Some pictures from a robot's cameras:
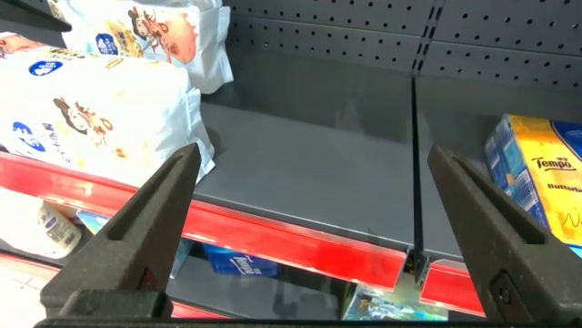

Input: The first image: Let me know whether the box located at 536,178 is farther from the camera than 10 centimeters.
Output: Yes
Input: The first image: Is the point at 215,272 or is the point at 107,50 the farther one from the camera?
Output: point at 215,272
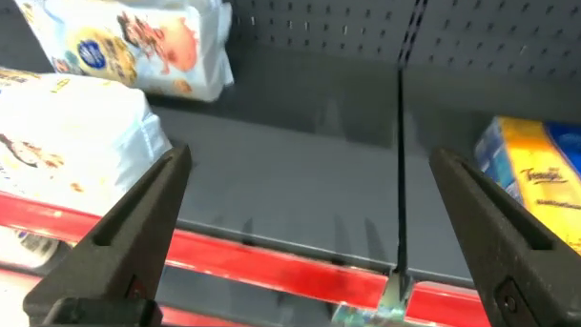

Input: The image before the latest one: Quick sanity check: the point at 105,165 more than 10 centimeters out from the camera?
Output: Yes
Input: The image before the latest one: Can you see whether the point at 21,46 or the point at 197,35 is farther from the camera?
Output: point at 197,35
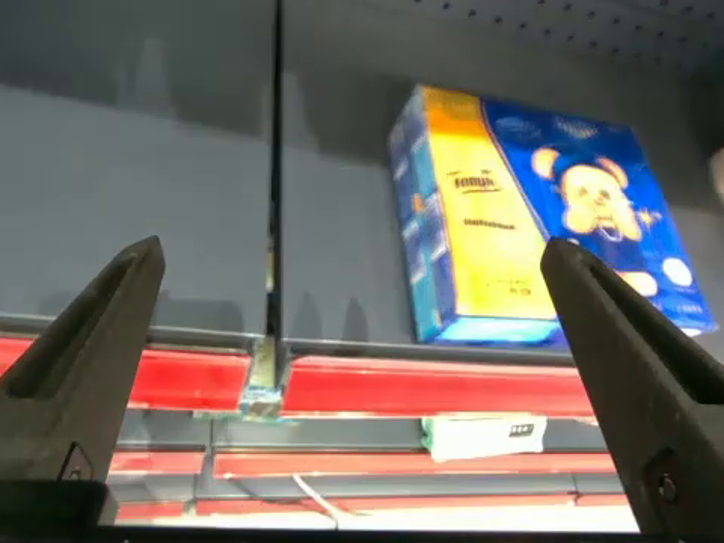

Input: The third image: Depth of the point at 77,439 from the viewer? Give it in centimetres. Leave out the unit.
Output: 7.3
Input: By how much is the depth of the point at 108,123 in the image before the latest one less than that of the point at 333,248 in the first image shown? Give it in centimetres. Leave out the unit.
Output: 6.2
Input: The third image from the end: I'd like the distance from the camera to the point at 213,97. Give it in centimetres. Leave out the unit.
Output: 40.1
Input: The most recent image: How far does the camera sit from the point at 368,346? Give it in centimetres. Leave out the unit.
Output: 27.5
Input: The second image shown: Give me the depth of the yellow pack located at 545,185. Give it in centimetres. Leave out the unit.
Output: 25.6
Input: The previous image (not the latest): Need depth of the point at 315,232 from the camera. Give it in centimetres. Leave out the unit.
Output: 28.2
